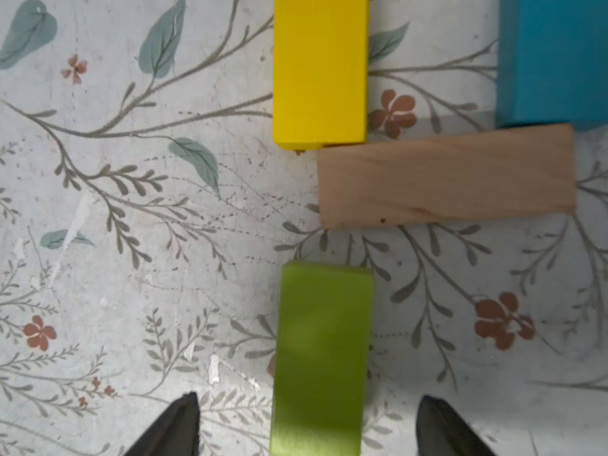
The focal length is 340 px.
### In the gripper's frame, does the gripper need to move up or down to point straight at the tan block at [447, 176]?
Up

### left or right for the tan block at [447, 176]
Right

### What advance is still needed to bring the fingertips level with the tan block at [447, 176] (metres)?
About 0.036 metres

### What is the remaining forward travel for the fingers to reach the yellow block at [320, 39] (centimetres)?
About 5.7 centimetres

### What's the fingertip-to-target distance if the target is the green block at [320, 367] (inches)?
About 0.6 inches

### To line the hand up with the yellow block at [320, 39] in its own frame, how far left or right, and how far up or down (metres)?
0.001 metres right, 0.088 metres up

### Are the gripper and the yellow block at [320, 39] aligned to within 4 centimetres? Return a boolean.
False

